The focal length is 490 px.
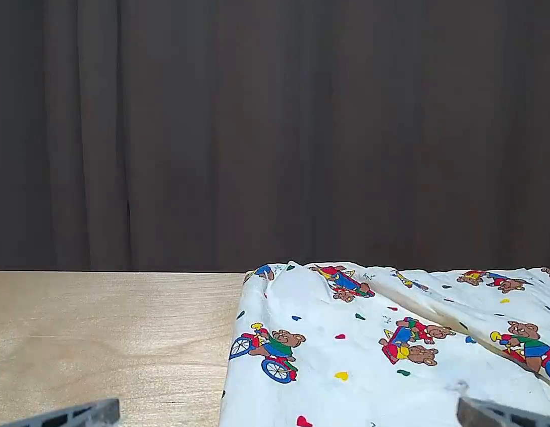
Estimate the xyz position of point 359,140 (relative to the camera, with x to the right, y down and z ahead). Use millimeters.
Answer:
(188, -170, 1113)

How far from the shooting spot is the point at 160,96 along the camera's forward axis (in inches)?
42.46

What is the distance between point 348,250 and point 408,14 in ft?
1.769

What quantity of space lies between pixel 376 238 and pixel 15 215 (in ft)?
2.721

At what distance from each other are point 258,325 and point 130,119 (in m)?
0.851

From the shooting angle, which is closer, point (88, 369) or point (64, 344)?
point (88, 369)

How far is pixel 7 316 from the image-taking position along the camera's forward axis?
0.382 m

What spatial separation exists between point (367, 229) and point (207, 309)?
795 millimetres

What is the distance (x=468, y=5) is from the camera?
1.046 meters

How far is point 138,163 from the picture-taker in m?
1.100

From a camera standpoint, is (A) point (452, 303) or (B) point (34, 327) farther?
(A) point (452, 303)

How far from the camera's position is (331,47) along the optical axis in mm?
1078

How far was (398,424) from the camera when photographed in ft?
0.808

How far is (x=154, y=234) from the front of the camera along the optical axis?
1131 mm

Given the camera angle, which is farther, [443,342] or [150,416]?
[443,342]

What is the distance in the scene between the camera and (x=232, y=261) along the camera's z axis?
115.6 cm

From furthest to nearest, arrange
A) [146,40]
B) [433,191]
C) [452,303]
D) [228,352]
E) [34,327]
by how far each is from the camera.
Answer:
[433,191] → [146,40] → [452,303] → [34,327] → [228,352]

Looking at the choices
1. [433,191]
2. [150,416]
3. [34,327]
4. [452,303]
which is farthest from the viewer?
[433,191]

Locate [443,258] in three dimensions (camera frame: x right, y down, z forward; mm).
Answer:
(407, 103, 1160)

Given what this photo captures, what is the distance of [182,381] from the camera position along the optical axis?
0.295 m

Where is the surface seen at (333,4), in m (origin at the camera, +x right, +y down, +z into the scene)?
(0.124, -0.450, 1.062)

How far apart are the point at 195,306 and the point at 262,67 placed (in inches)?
30.64

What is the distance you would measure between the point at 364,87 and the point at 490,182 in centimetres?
36.4
